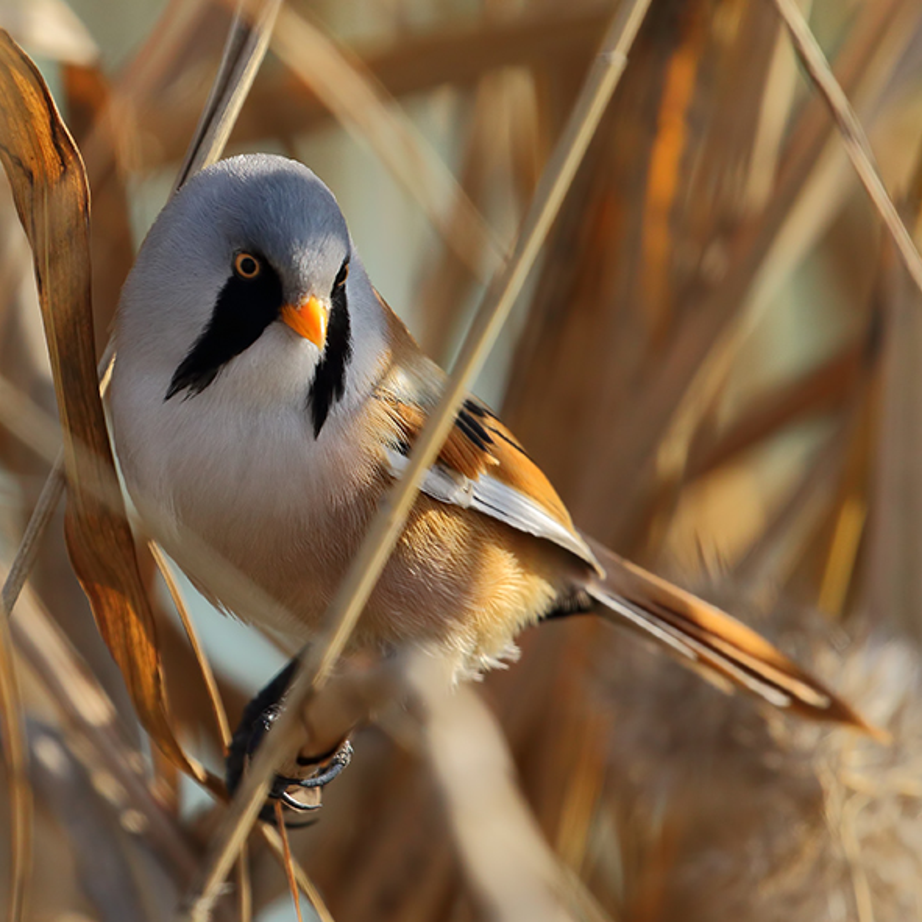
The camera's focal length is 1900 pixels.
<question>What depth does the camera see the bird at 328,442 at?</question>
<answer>222 millimeters</answer>
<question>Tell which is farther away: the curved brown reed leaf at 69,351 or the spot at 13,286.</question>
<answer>The spot at 13,286</answer>
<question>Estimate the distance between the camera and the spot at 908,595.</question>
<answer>267 millimeters</answer>
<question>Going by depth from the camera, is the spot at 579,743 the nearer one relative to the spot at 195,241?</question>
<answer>No</answer>
